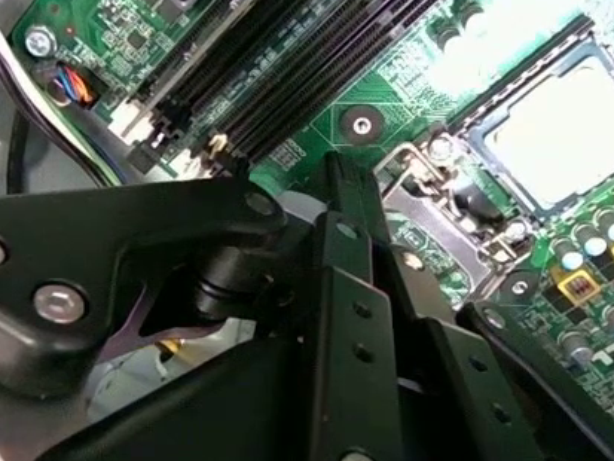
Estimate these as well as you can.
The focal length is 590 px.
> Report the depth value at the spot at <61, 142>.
Its depth is about 16.1 centimeters.
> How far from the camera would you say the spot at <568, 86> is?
14.9 centimeters.
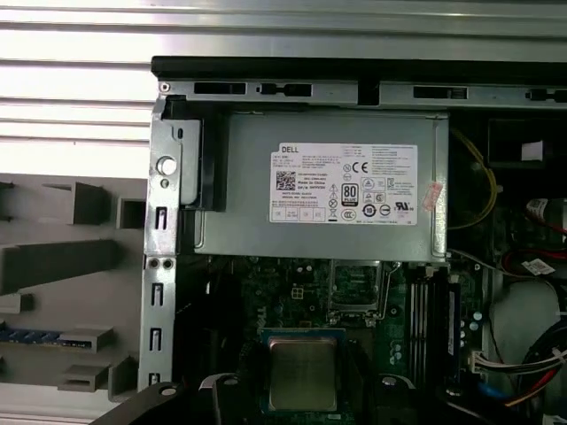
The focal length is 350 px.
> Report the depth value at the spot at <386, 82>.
Its depth is about 17.7 centimeters.
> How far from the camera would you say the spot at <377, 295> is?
32.2 centimeters.
